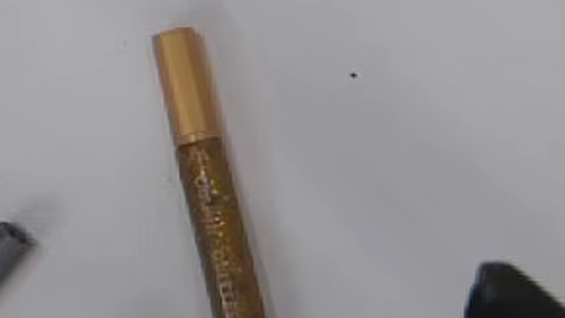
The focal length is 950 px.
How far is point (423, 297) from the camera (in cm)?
26.8
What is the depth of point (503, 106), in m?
0.27
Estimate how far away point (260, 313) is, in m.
0.26
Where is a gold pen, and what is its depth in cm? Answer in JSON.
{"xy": [225, 248], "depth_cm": 26.1}
